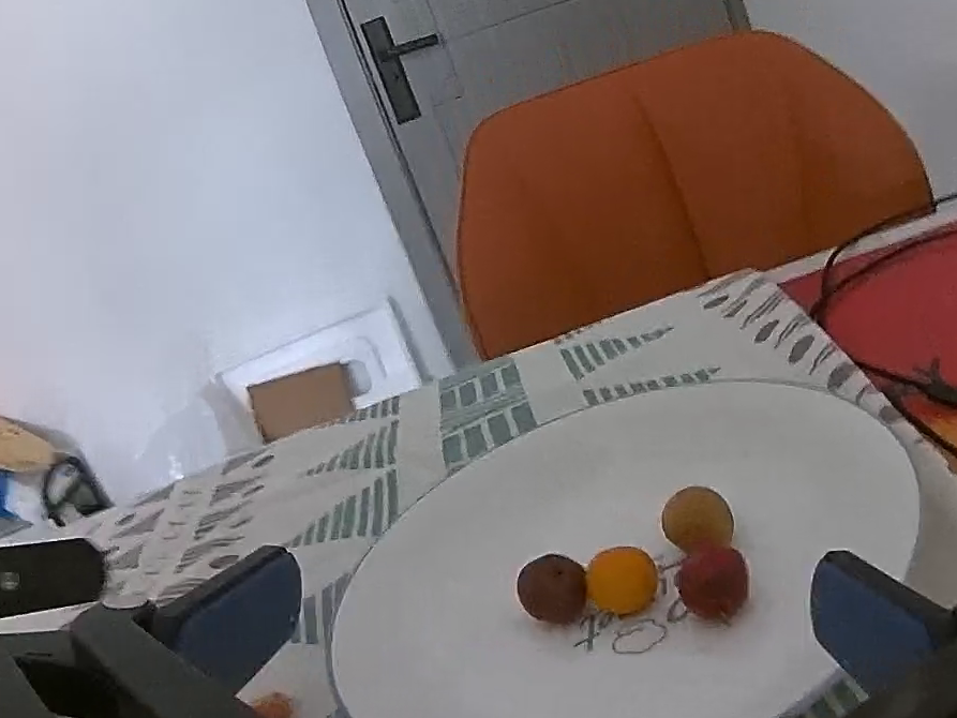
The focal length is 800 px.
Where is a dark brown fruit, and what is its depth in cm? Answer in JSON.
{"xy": [551, 585], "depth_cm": 28.0}
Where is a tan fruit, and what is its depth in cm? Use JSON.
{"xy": [698, 515], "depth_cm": 28.5}
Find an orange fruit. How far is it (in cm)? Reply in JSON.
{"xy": [623, 578], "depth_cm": 26.8}
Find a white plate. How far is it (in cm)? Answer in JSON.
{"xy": [797, 449], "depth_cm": 29.4}
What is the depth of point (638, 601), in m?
0.269
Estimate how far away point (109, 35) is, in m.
1.514
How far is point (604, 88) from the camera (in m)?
0.829
